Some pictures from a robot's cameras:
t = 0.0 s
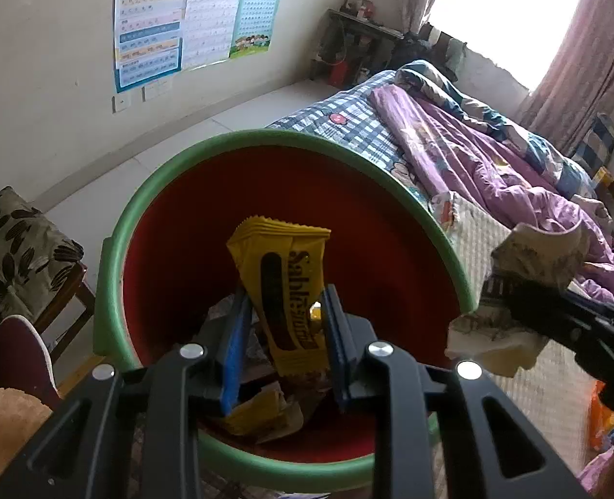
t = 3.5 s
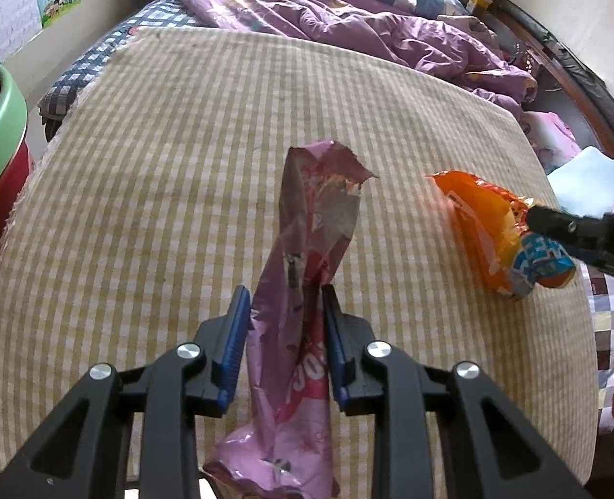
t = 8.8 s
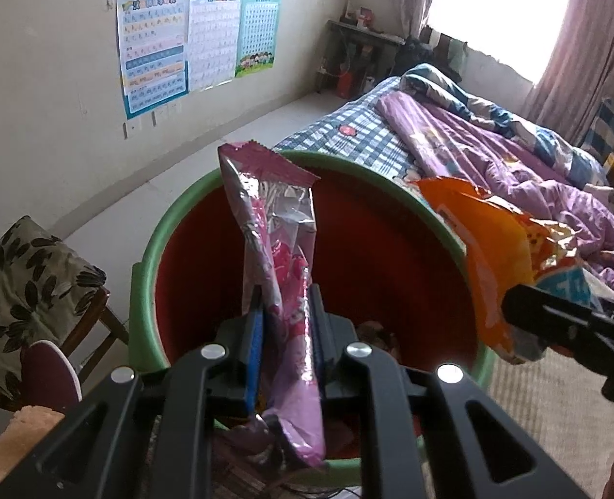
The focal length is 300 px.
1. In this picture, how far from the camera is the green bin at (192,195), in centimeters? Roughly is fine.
That's 20 cm.
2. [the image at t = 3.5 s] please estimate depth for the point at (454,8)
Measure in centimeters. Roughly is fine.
Roughly 106 cm from the viewpoint.
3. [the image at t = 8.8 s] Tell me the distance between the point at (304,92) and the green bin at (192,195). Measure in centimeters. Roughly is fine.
Straight line: 261 cm.
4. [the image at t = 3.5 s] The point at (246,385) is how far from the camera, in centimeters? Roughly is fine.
13 cm.
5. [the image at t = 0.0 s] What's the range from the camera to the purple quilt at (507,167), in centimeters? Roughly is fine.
It's 123 cm away.
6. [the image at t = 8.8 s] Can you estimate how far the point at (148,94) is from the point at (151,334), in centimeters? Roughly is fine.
About 142 cm, straight-line.
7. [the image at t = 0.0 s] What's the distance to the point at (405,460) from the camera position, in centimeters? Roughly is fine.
5 cm.
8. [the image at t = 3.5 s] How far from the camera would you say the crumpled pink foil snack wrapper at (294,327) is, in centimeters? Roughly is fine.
It's 11 cm away.
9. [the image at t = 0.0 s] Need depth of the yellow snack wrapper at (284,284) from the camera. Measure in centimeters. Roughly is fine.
It's roughly 11 cm from the lens.
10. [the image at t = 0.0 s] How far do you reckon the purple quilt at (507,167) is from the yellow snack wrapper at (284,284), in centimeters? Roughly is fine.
Approximately 157 cm.
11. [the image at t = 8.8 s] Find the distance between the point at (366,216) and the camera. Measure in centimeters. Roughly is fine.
28 cm, roughly.
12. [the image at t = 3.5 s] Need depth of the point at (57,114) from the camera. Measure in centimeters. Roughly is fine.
It's about 57 cm away.
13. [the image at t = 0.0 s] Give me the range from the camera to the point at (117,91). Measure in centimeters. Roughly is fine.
The depth is 101 cm.
